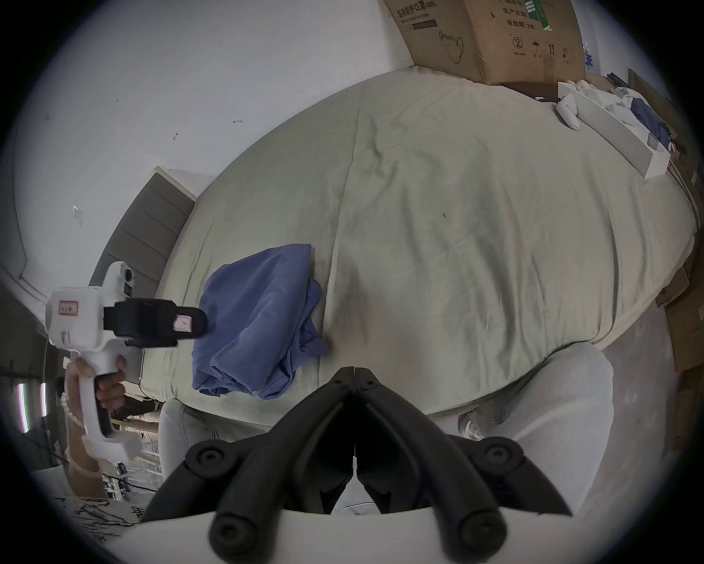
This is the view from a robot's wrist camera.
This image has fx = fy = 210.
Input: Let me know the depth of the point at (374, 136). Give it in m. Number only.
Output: 0.348
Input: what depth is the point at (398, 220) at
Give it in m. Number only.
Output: 0.235
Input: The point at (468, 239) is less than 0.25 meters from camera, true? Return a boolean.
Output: true
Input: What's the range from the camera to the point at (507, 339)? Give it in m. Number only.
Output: 0.139
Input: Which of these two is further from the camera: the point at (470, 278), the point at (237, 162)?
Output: point at (237, 162)
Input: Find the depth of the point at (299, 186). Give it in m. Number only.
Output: 0.373
